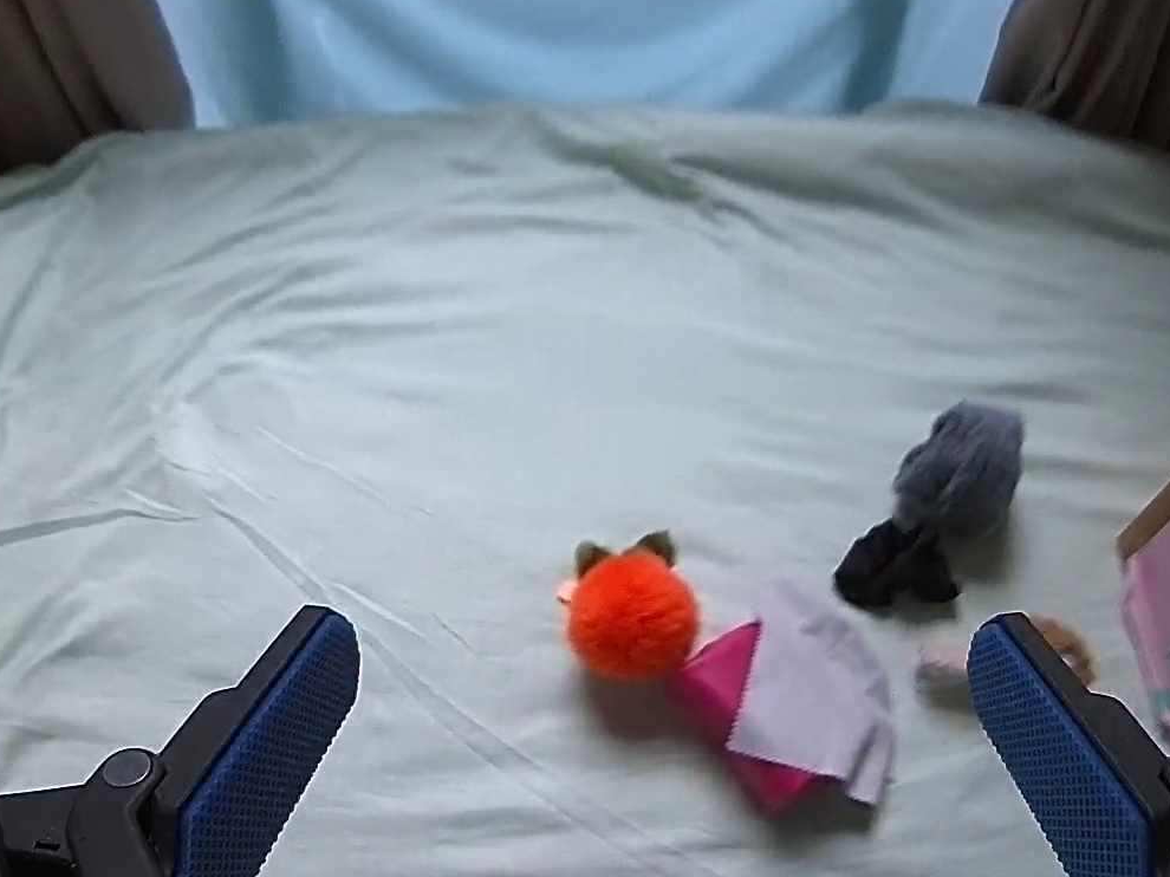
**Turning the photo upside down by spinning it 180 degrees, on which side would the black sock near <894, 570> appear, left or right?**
Left

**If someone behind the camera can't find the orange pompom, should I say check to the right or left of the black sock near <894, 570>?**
Left

